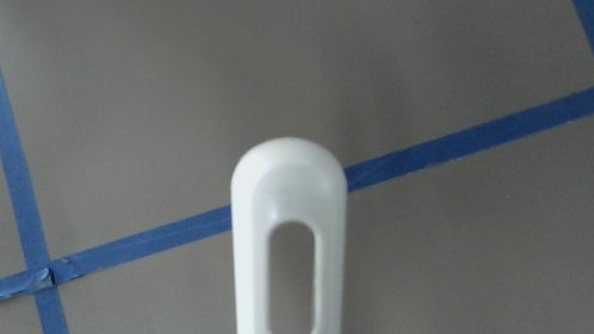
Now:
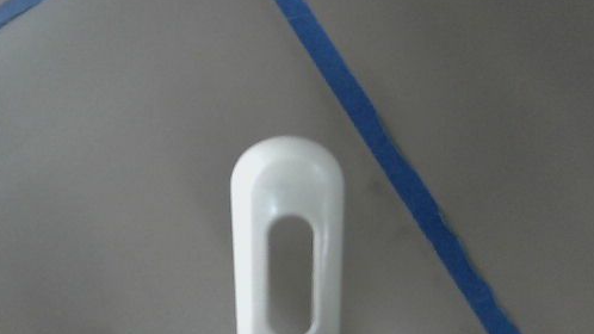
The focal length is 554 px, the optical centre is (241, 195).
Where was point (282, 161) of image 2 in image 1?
moved
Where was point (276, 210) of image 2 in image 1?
moved
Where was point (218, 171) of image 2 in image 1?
out of view
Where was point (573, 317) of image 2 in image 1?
out of view
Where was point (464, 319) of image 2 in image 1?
out of view
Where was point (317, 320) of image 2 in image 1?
moved
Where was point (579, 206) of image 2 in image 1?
out of view
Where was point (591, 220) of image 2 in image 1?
out of view
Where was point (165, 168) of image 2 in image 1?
out of view
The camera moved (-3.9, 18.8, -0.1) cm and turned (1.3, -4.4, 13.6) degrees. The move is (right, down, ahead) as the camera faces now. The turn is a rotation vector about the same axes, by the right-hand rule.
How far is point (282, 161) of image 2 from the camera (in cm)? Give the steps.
In image 1: it moved, so can't triangulate
Depth by eye ≈ 12.9 cm
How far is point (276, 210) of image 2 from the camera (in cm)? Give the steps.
In image 1: it moved, so can't triangulate
Depth by eye ≈ 13.0 cm
